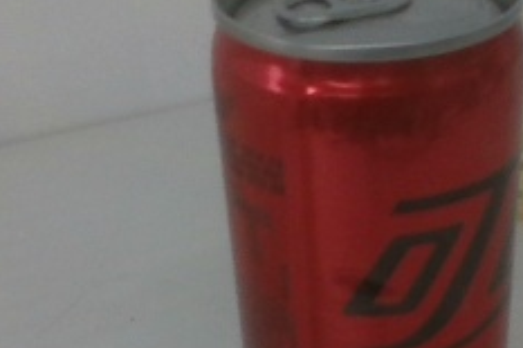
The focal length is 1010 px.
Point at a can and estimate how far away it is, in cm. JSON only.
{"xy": [369, 43], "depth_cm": 15.5}
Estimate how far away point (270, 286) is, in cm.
18.2
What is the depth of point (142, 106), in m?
0.523
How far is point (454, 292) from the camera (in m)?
0.179
